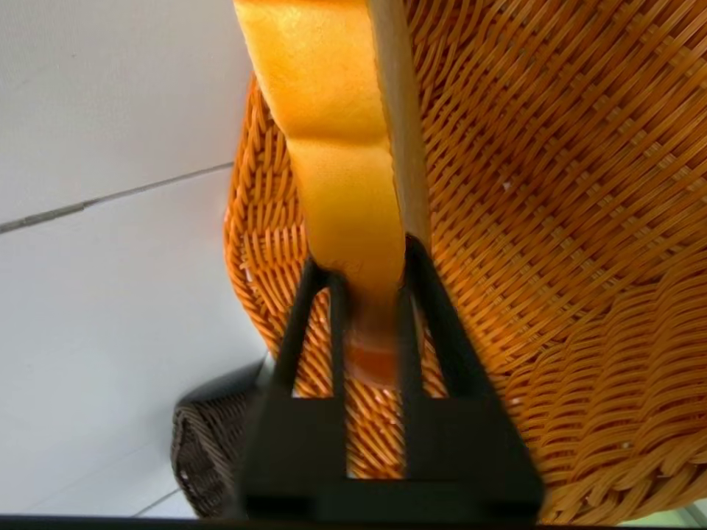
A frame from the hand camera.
**How far into the scene is the spot at pixel <34, 137>, counting from the camera?
1) 5.2 centimeters
2) 16.9 centimeters
3) 9.3 centimeters
4) 2.8 centimeters**
2)

**how much behind the spot at pixel <506, 245> is the spot at pixel <8, 505>
1) 19.0 centimeters
2) 4.2 centimeters
3) 8.9 centimeters**
1)

**How far back from the lens is the spot at pixel <450, 218>?
1) 12.9 centimeters
2) 25.2 centimeters**
2)

